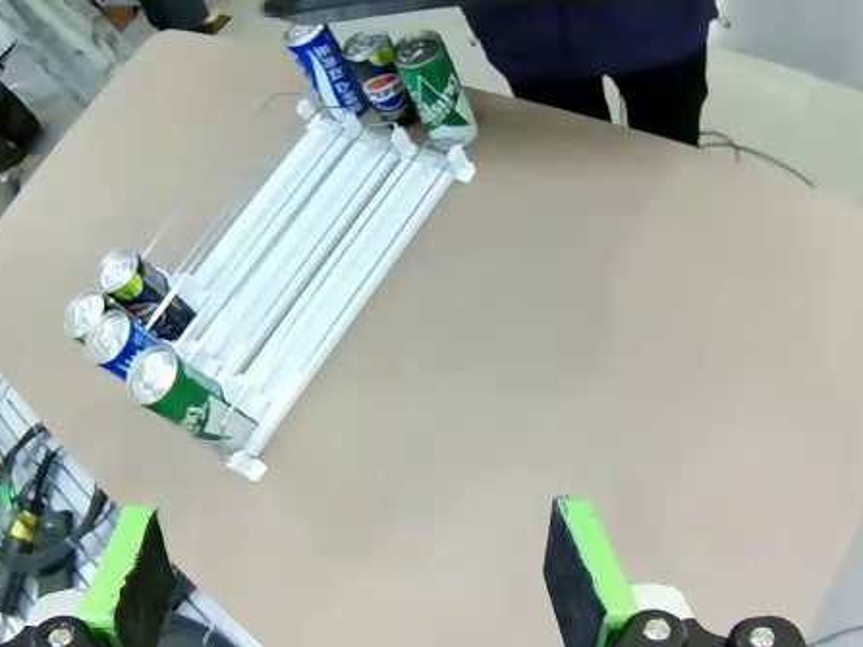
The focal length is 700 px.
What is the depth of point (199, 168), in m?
0.89
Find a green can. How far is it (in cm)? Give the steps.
Pixel: (165, 383)
Endpoints: (174, 422), (208, 377)
Apparent size = sqrt((208 - 174)^2 + (422 - 377)^2) = 56 px
Actual size ≈ 4.7 cm
Distance = focal length * actual size / apparent size = 700 * 4.7 / 56 = 58.8 cm
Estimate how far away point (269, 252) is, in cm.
76.0
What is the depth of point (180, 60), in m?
1.05
